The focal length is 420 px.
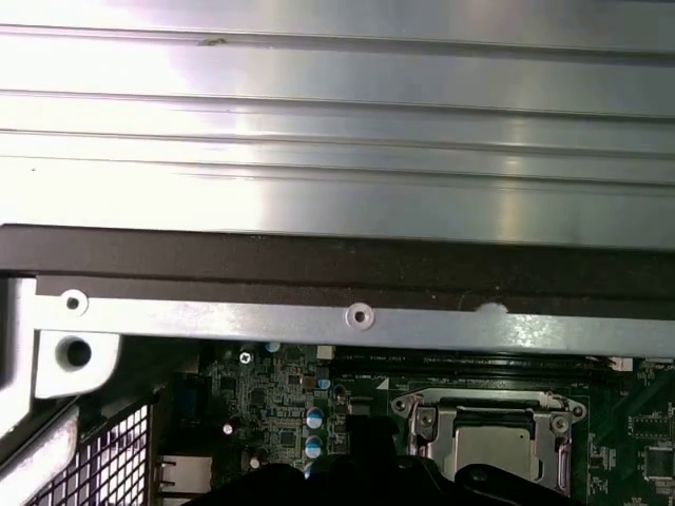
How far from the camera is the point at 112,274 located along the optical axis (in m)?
0.072

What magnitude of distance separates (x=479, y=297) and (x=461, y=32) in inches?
8.98

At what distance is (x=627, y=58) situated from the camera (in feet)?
0.802

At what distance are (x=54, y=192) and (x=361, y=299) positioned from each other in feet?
0.825

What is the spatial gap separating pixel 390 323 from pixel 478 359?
0.164 metres

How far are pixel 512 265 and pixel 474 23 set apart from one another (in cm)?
22.9

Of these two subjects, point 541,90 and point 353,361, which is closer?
point 353,361

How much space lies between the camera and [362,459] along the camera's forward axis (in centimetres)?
10.9

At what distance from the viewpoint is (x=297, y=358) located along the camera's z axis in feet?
0.719

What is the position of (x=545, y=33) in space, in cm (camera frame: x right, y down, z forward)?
(12.4, -13.4, 24.5)

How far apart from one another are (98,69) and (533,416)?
0.312 metres

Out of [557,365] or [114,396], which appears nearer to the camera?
[114,396]

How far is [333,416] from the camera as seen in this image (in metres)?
0.218

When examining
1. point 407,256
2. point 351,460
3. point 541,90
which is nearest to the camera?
point 407,256

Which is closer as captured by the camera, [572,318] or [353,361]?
[572,318]

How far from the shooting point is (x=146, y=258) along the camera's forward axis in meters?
0.072

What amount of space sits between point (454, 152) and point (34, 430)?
234 millimetres

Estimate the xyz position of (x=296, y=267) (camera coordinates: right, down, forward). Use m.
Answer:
(-0.007, 0.001, 0.072)

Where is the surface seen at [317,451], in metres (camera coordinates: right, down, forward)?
(-0.010, 0.097, 0.209)

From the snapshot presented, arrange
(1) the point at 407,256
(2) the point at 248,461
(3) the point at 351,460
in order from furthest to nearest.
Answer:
(2) the point at 248,461
(3) the point at 351,460
(1) the point at 407,256

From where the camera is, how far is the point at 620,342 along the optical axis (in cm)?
7.3

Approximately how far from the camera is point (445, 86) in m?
0.245

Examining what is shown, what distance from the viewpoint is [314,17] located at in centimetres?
24.4
